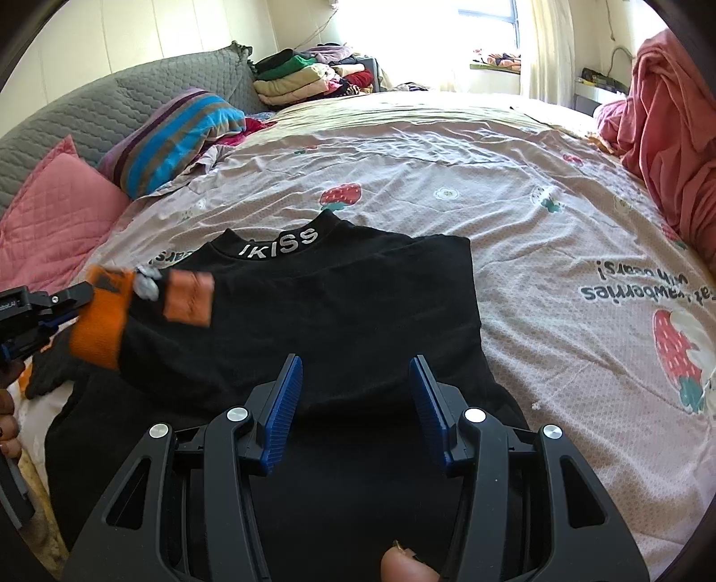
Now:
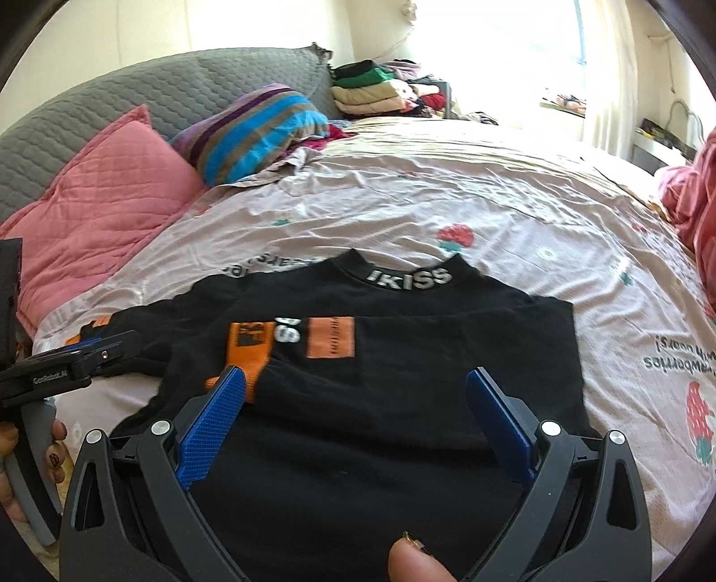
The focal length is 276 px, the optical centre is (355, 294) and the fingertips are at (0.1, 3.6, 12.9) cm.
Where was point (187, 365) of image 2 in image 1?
[93, 363]
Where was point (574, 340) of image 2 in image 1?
[470, 278]
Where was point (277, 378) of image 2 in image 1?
[130, 340]
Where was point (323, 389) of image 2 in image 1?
[175, 358]
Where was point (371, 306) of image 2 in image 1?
[236, 279]
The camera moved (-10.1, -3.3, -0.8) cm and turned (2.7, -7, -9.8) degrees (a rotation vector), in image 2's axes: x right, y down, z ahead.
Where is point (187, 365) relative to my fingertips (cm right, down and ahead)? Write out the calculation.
Match in image 1: (93, 363)
Lens distortion: too large to triangulate
Depth: about 22.3 cm
Right of the camera: about -16.2 cm
Down from the camera: about 6.9 cm
From the fingertips = (right, down, depth) - fingertips = (-16.2, 6.9, 22.3) - (0.1, 3.6, 12.9) = (-16.3, 3.3, 9.4) cm
Between the fingers? no
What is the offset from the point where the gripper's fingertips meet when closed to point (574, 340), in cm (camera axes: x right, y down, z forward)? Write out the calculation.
Match in image 1: (470, 278)
Lens distortion: too large to triangulate
Depth: about 21.0 cm
Right of the camera: about 22.2 cm
Down from the camera: about 4.7 cm
From the fingertips = (right, down, depth) - fingertips = (22.2, 4.7, 21.0) - (0.1, 3.6, 12.9) = (22.1, 1.1, 8.1) cm
Between the fingers? no
